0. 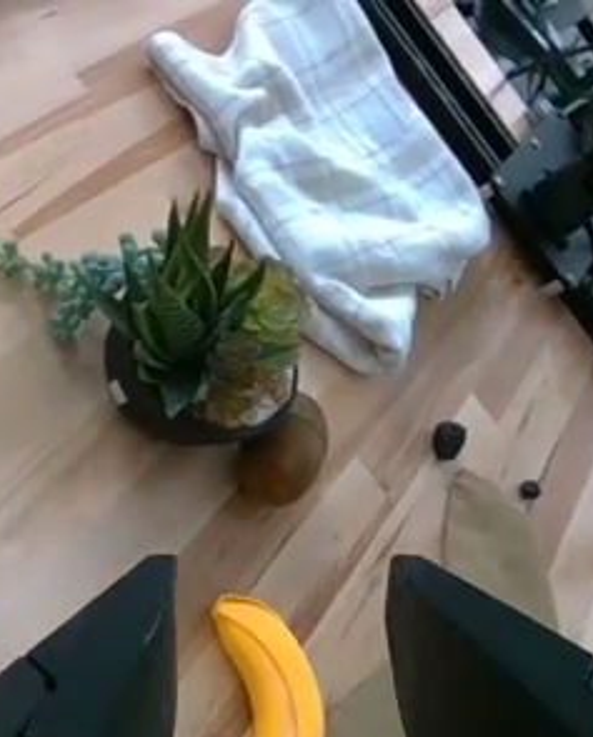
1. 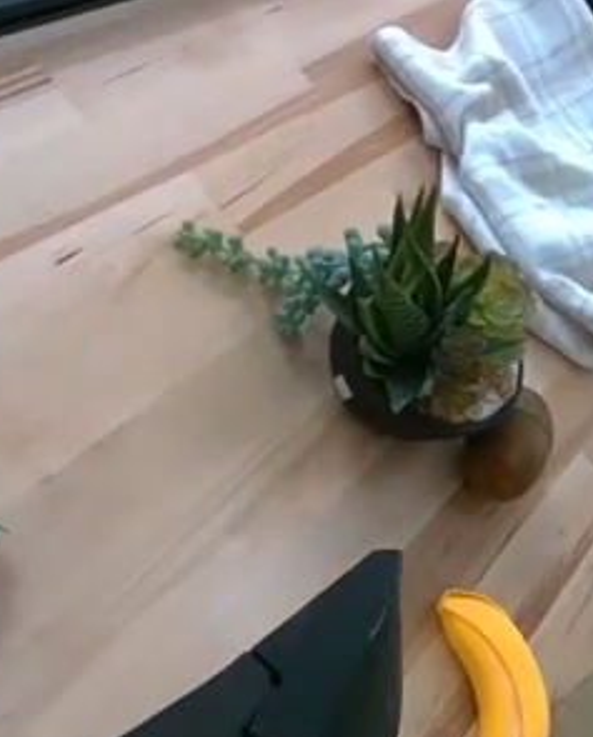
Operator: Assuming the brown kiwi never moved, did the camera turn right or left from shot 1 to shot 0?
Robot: Right.
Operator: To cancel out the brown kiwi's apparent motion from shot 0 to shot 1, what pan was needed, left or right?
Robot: Right.
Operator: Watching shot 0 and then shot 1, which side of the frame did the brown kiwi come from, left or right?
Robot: Left.
